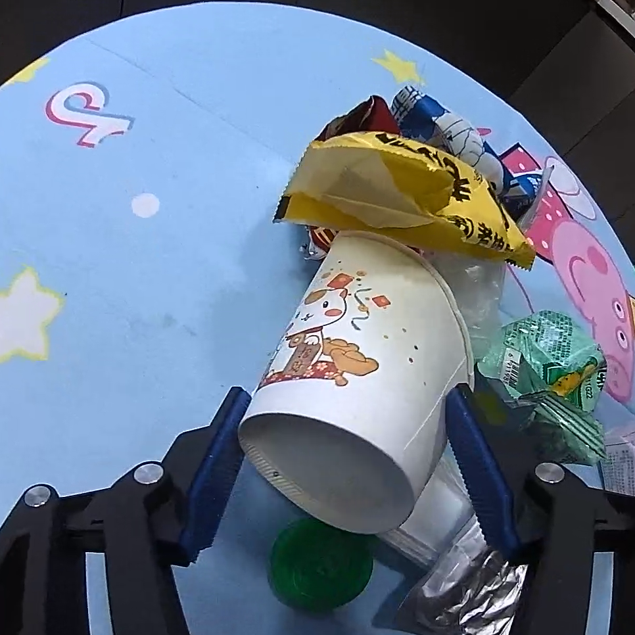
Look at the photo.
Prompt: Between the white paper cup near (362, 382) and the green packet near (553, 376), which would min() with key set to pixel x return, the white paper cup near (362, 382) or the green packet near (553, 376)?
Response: the white paper cup

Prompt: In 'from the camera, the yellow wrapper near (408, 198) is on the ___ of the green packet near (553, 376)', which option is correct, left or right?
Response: left

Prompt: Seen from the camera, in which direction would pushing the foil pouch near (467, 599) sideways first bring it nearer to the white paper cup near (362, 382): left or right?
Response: left

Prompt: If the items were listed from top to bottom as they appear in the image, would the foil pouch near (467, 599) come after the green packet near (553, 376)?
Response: yes

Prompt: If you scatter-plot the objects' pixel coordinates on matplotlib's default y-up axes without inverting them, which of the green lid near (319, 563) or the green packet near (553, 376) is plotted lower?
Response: the green packet

